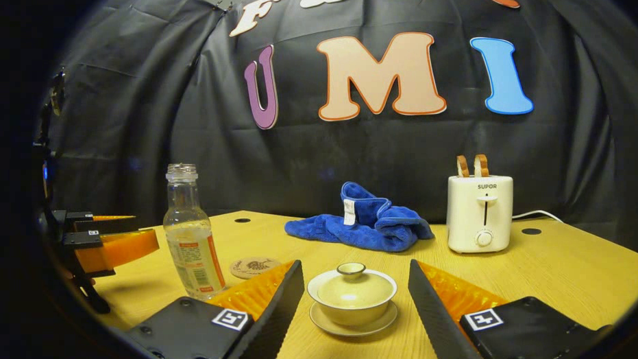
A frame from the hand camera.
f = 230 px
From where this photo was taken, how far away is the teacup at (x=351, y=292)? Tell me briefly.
The range from the camera to the teacup at (x=351, y=292) is 183 mm.

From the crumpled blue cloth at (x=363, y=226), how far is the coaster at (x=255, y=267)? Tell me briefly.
The distance from the crumpled blue cloth at (x=363, y=226) to the coaster at (x=255, y=267) is 288 mm.

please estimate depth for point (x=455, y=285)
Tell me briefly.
The camera sees point (x=455, y=285) at a depth of 95 mm.

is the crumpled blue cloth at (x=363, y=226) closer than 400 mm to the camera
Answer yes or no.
no

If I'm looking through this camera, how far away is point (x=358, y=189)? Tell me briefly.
In camera coordinates, point (x=358, y=189) has a depth of 630 mm.

